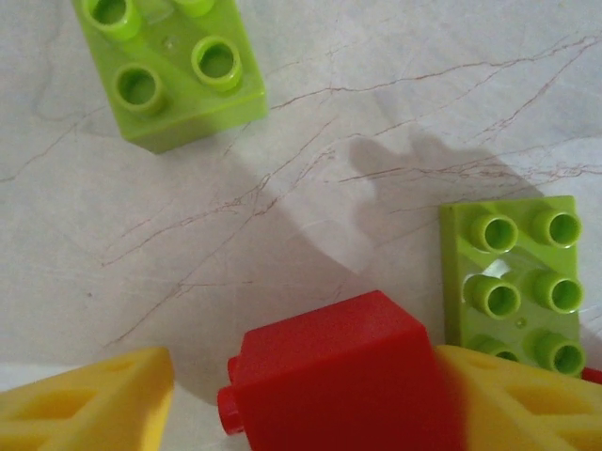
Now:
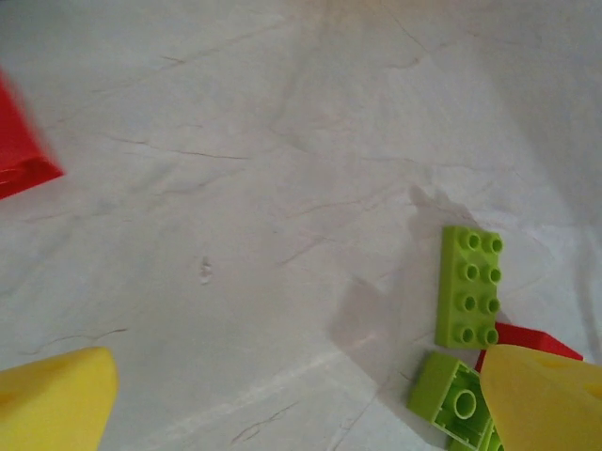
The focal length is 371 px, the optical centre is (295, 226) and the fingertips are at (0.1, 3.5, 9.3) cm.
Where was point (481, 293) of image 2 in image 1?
[532, 333]
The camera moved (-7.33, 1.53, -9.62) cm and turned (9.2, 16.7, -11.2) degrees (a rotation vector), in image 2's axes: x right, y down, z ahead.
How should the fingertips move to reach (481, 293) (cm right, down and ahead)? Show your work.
Match in image 1: (532, 333)
Lens distortion: small
With the camera's turn undone = (532, 333) rotated by (-9.2, -16.7, 11.2) degrees = (383, 416)
Shift in y = 416 − 293 = 123 px
Pixels from centre = 416 − 226 = 190 px
Depth = (focal length × move down − pixels from centre × move ahead) / shift = (371 × 1.53 − 190 × (-9.62)) / 123 = (567.63 − (-1827.8)) / 123 = 2395.43 / 123 = 19.5 cm
Right of the camera = (x − centre x) × depth / focal length = (481 − 295) × 19.5 / 371 = 9.8 cm
Down from the camera = (y − centre y) × depth / focal length = (293 − 226) × 19.5 / 371 = 3.5 cm
Offset = (right, down, depth) − fingertips = (9.8, 3.5, 19.5) − (0.1, 3.5, 9.3) = (9.7, 0.0, 10.2) cm
Between the fingers? no
